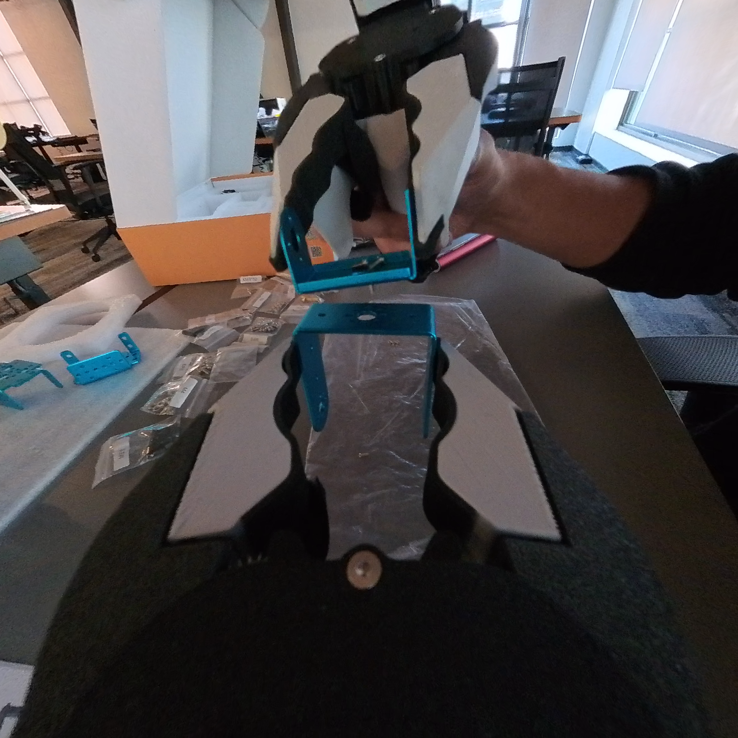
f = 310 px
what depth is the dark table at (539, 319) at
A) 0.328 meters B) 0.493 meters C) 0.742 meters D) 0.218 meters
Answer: A)
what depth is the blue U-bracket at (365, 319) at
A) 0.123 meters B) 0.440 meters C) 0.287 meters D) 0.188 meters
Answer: A)
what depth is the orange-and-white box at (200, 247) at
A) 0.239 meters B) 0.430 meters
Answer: B)
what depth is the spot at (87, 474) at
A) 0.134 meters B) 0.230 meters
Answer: B)
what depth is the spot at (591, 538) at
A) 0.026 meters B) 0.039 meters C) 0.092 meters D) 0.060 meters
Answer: D)
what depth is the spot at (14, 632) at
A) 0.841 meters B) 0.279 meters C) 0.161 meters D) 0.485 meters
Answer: C)
